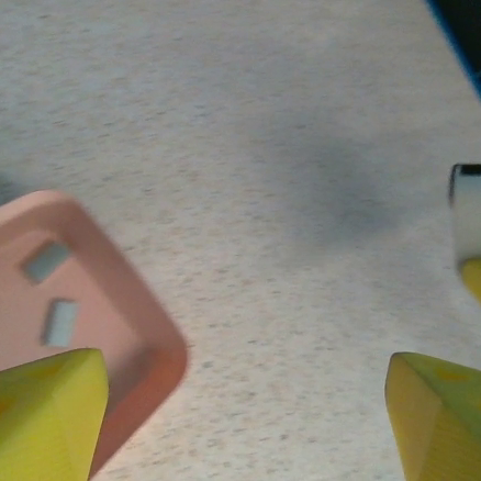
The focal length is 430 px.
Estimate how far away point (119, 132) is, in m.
0.314
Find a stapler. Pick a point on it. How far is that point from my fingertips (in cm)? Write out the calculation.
Where the fingertips would meet: at (245, 373), depth ≈ 9.3 cm
Stapler: at (479, 209), depth ≈ 22.0 cm
Ahead = object depth − fingertip depth = 22.0 − 9.3 = 12.7 cm
Right of the fingertips ≈ 12.3 cm
Down from the fingertips ≈ -3.8 cm
Total distance = √(ahead² + right² + down²) = √(12.7² + 12.3² + (-3.8)²) = 18.1 cm
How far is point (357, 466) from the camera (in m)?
0.311
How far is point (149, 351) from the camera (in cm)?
26.3
